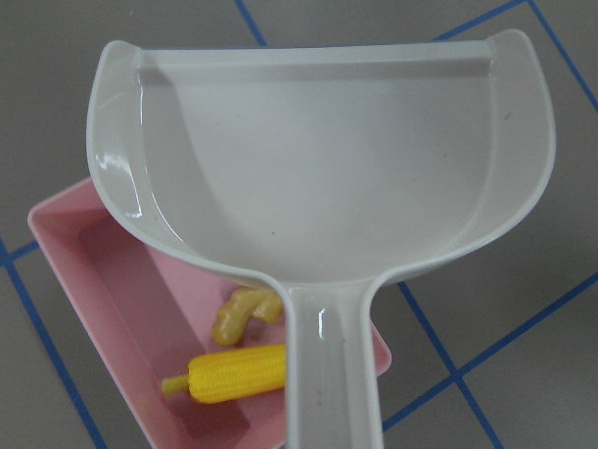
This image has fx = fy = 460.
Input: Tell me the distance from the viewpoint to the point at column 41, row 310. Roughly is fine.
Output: 21 in
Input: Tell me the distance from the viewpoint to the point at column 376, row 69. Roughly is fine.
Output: 10 in
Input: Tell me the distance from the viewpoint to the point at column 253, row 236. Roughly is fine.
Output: 9 in
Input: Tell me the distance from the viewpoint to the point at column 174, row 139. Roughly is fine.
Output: 10 in
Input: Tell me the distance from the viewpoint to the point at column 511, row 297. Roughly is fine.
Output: 24 in
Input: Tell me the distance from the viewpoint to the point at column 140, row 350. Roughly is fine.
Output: 21 in
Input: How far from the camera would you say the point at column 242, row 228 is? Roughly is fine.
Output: 9 in
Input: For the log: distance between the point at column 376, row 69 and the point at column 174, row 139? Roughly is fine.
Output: 5 in
